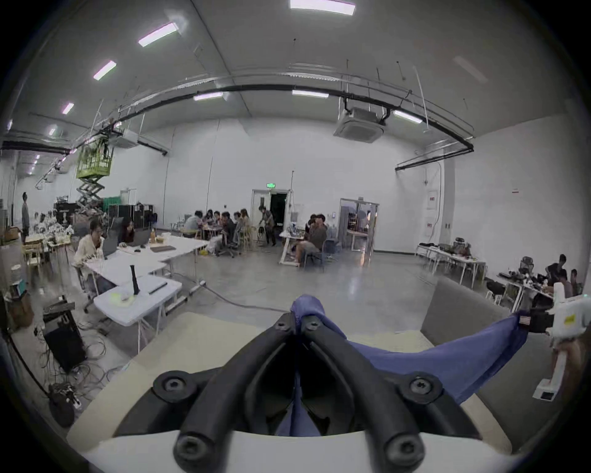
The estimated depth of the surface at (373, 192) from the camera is 6.647 meters.
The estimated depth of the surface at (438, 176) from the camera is 5.581 meters.
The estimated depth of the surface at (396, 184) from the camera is 6.565 meters.
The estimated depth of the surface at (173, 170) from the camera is 6.339 meters.
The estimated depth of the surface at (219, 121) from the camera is 6.088 meters.
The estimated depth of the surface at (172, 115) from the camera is 5.108 meters.
